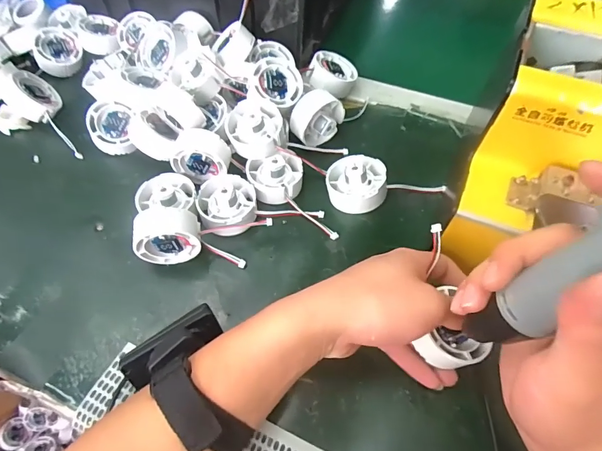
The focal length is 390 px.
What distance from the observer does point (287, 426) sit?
26.7 centimetres

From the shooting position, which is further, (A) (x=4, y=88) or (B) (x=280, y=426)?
(A) (x=4, y=88)

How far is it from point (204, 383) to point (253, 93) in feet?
0.926

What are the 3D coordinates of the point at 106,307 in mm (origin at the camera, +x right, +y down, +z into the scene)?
(-164, 69, 319)

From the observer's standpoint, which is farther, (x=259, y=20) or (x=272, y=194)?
(x=259, y=20)

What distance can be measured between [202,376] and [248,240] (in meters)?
0.155

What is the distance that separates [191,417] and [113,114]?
32.2cm

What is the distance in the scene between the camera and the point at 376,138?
0.433 meters

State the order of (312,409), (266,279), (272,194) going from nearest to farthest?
(312,409)
(266,279)
(272,194)

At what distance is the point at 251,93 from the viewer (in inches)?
15.52

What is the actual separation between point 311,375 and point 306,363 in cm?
5.3

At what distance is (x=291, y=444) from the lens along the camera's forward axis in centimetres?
26.2

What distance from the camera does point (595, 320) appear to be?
15.4 cm

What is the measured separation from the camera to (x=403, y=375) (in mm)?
294

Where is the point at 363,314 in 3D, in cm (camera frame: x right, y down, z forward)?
(3.6, 5.2, 23.1)

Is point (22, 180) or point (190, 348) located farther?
point (22, 180)

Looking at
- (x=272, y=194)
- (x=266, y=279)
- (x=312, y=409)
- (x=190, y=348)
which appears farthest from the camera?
(x=272, y=194)

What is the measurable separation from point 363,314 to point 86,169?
32.5 cm

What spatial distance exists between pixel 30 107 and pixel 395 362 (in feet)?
1.574

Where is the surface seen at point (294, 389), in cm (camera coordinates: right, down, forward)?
(-0.5, 11.7, 27.9)

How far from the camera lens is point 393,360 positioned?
29.7 centimetres

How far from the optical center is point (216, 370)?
0.728 feet

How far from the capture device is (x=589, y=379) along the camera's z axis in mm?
167
